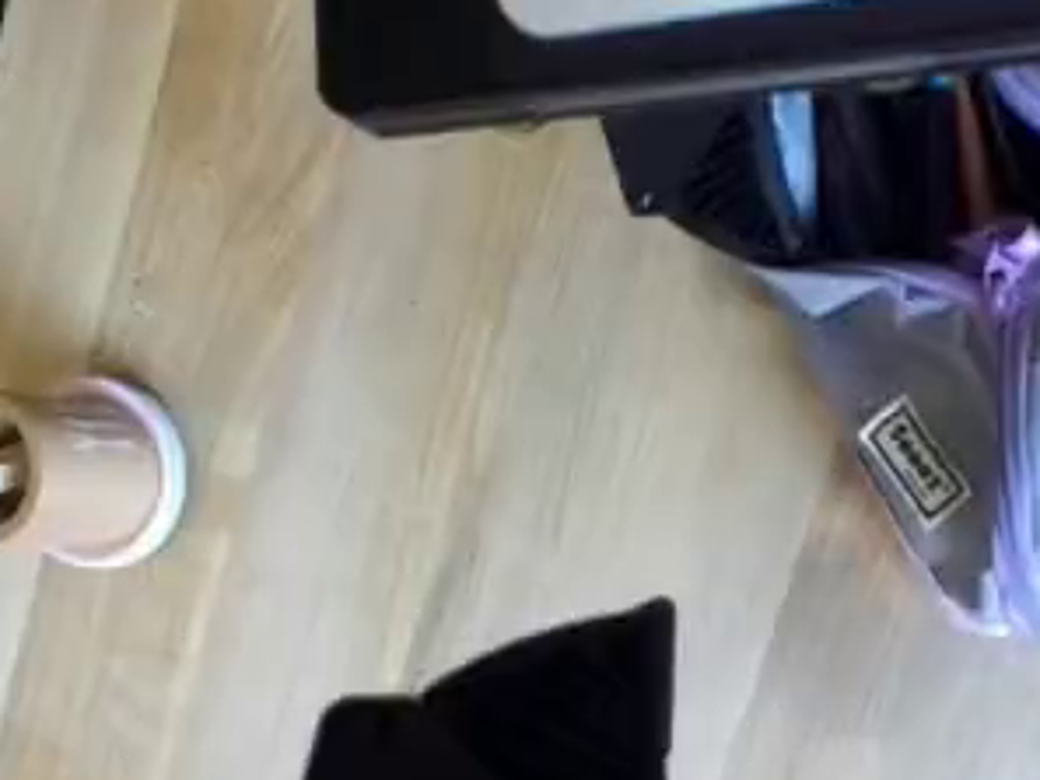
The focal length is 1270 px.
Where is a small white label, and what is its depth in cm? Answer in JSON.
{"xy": [912, 463], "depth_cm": 38.7}
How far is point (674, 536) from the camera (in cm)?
47.7
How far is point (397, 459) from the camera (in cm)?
51.0
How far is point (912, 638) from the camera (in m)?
0.452
